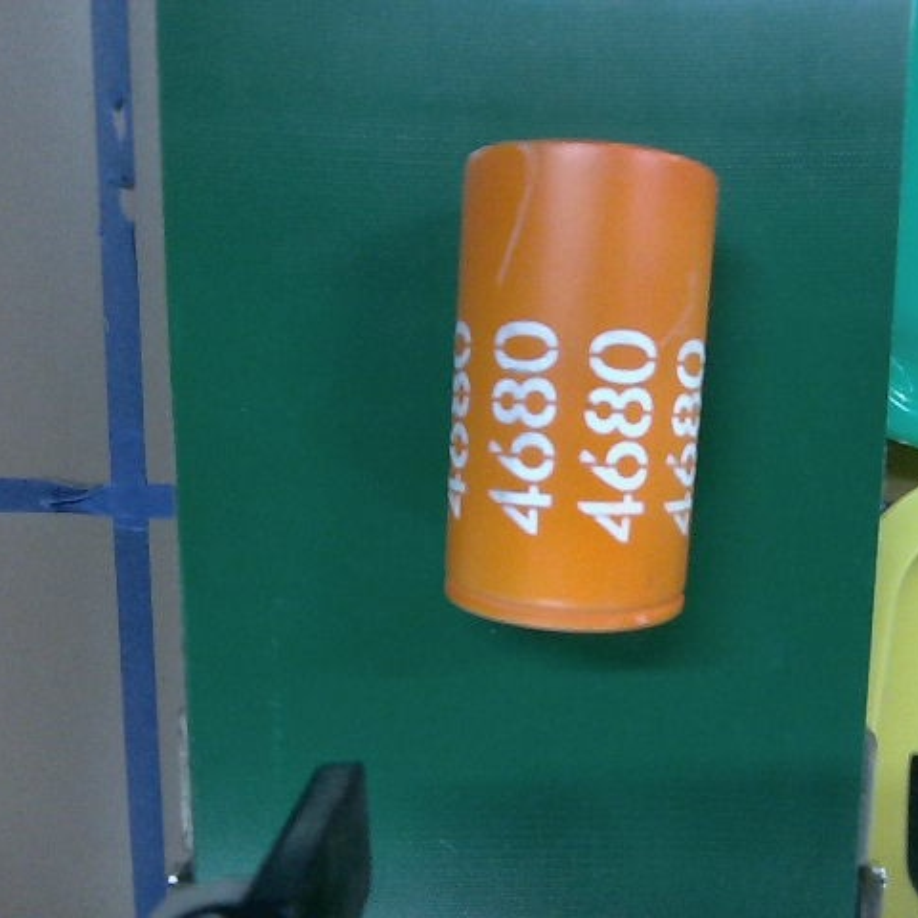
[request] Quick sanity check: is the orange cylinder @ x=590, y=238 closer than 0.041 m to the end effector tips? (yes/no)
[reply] no
